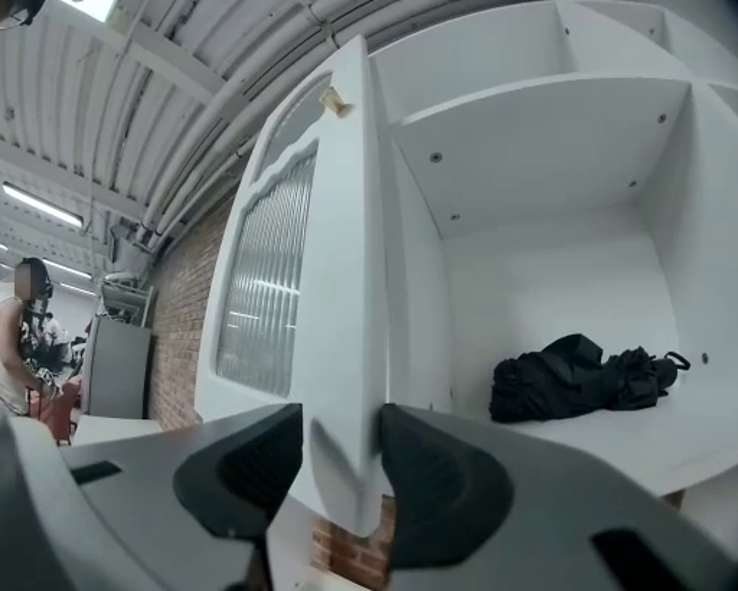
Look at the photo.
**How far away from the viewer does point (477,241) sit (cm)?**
36.2 cm

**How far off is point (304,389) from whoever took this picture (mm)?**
113 mm

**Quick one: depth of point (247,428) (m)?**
0.062 m

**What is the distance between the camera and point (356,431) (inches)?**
3.9 in

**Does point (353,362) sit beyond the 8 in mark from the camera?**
nope

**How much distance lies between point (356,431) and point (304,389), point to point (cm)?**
3.7 cm

